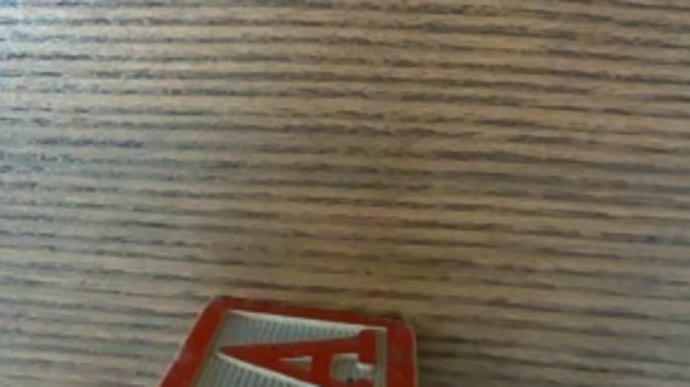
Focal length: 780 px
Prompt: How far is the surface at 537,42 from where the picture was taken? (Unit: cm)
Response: Approximately 10.1 centimetres.

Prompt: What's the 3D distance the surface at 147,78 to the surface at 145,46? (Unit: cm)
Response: Approximately 0.4 centimetres.

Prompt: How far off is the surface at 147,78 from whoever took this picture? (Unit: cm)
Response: Approximately 10.6 centimetres.

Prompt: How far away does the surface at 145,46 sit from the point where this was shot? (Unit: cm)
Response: Approximately 10.4 centimetres.

